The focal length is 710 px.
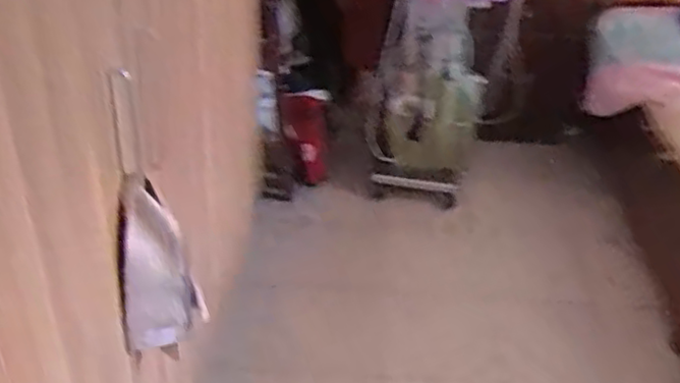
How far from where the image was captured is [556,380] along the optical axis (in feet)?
5.526

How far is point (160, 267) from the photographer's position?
2.678 ft

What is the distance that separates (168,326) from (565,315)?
1.264m

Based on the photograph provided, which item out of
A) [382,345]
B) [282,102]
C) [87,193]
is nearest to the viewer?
[87,193]

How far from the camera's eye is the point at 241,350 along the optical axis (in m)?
1.753

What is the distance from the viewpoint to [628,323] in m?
1.825

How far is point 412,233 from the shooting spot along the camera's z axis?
2.100 m

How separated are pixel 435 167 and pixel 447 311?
0.454m

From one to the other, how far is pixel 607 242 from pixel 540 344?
38.2cm

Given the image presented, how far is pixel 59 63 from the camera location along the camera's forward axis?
607mm

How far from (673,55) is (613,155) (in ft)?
0.996

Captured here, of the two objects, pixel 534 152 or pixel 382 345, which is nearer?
pixel 382 345

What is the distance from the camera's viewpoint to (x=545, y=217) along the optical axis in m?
2.033

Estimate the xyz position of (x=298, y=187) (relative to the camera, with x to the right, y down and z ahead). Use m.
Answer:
(-0.125, -0.011, 2.147)

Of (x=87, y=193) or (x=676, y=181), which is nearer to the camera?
(x=87, y=193)

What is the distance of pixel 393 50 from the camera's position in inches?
77.84

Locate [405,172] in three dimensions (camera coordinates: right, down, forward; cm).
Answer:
(19.9, -5.7, 214.8)

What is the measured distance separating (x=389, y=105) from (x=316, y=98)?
0.696 feet

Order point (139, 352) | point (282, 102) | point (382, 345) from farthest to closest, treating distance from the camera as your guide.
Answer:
point (282, 102) > point (382, 345) > point (139, 352)

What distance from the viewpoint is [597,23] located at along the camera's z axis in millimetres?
2124

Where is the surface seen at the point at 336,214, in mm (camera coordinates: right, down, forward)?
(-11, 69, 2145)

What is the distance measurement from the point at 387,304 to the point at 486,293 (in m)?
0.268

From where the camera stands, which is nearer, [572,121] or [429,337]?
[429,337]
